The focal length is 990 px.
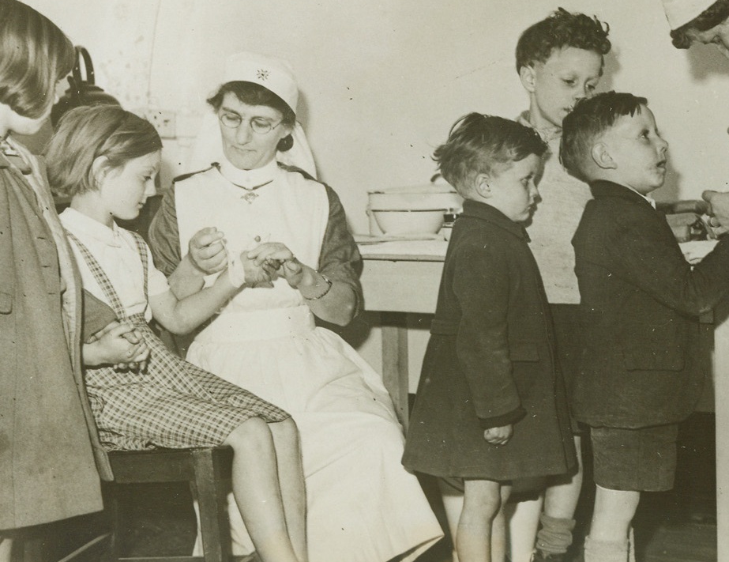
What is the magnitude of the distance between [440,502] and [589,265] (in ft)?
3.70

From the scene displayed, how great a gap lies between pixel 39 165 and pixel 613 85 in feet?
5.08

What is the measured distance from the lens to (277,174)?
7.46ft

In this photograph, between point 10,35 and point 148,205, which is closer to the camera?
point 10,35

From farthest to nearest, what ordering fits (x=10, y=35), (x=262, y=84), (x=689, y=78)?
(x=689, y=78) > (x=262, y=84) > (x=10, y=35)

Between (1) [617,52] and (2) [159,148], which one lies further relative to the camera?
(1) [617,52]

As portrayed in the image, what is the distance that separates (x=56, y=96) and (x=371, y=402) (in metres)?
0.93

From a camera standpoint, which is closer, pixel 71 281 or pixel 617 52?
pixel 71 281

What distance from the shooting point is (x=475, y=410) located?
1.92 metres

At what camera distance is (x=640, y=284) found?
1907 mm

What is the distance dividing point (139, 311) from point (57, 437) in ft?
1.22

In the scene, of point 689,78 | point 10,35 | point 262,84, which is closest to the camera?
point 10,35

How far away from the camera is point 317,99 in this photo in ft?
9.18

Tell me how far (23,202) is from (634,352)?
118 cm

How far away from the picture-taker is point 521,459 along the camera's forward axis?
6.31 feet

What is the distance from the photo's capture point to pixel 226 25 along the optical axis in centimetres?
251

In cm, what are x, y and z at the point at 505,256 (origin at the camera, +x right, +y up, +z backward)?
(28, 5, -194)

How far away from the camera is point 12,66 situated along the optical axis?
1830 mm

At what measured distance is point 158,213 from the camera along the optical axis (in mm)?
2275

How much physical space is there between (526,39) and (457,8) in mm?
485

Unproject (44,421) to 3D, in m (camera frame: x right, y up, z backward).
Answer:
(-0.57, -0.25, -1.77)

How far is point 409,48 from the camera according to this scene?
280 cm

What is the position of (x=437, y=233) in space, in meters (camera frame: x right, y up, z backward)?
(0.19, 0.12, -2.53)
